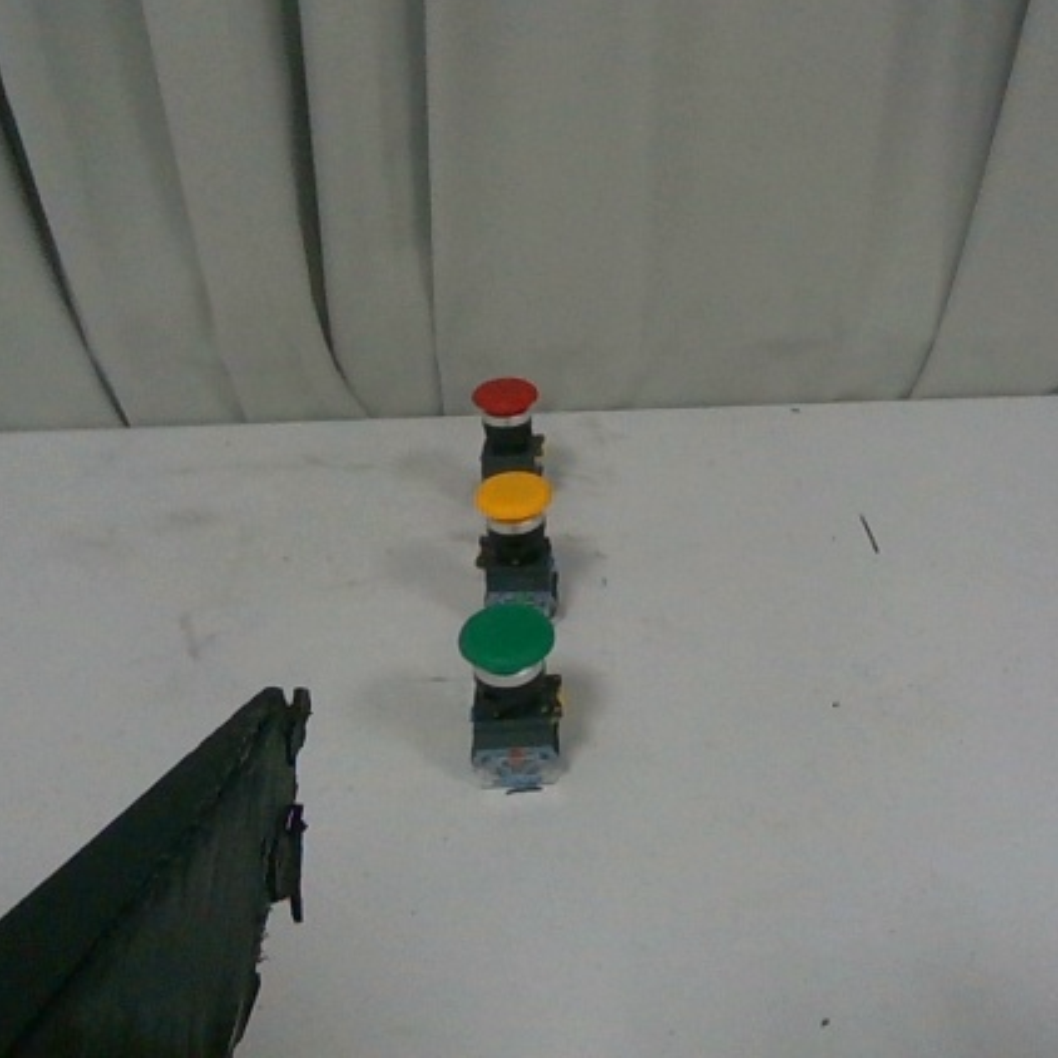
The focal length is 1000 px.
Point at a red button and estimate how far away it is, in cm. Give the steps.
Pixel: (507, 394)
Opposite edges: (472, 398), (537, 398)
Size in the image = 537 - 472 = 65 px
Real size ~ 3.7 cm
Distance = focal length * real size / size in the image = 1000 * 3.7 / 65 = 56.9 cm
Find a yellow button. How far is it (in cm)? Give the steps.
Pixel: (512, 495)
Opposite edges: (477, 497), (550, 497)
Size in the image = 550 - 477 = 73 px
Real size ~ 3.5 cm
Distance = focal length * real size / size in the image = 1000 * 3.5 / 73 = 47.9 cm
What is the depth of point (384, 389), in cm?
69.0
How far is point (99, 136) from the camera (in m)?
0.576
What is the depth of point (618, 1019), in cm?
33.8
